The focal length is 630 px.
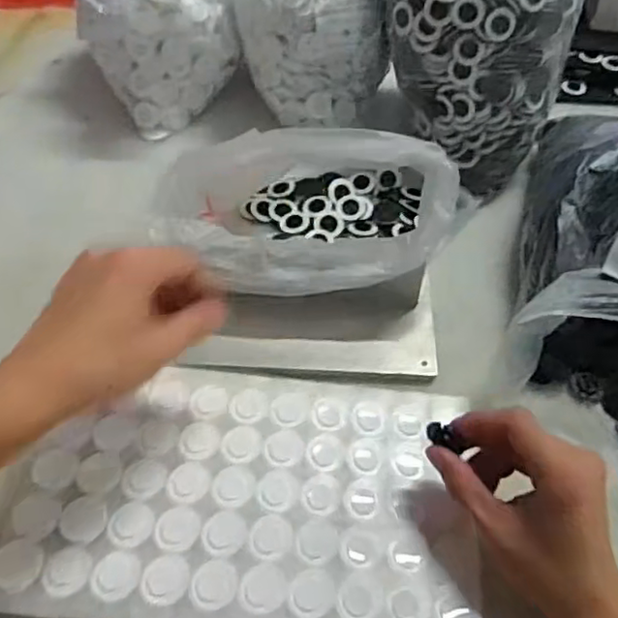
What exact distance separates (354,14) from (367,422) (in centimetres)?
37.4

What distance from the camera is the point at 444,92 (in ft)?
1.828

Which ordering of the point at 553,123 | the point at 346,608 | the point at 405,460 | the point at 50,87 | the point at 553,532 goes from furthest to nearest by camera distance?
the point at 50,87
the point at 553,123
the point at 405,460
the point at 346,608
the point at 553,532

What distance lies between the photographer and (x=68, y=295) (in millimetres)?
338

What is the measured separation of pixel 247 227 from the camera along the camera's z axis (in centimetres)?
57.7

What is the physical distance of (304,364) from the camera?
0.483 metres

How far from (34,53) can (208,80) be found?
234 millimetres

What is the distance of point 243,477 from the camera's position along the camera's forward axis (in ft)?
1.414

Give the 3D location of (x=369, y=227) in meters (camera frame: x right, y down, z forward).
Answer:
(0.056, -0.075, 0.570)

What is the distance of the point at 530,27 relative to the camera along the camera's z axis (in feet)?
1.681

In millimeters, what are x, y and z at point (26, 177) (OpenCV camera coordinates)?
(-266, -126, 615)

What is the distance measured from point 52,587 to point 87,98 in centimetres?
51.4

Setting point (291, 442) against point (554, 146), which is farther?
point (554, 146)

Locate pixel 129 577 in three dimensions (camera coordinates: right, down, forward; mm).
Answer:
(-104, 156, 399)

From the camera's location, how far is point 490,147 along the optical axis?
0.583 m

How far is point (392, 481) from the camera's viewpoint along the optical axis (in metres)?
0.430

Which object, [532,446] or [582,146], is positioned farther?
[582,146]

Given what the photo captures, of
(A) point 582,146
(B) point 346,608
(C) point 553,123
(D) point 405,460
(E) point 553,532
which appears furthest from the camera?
(C) point 553,123

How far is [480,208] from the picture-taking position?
1.979 ft

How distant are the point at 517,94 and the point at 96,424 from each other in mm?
442

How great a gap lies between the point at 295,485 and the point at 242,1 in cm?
45.0

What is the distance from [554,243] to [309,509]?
0.283 metres

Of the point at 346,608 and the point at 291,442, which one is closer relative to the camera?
the point at 346,608
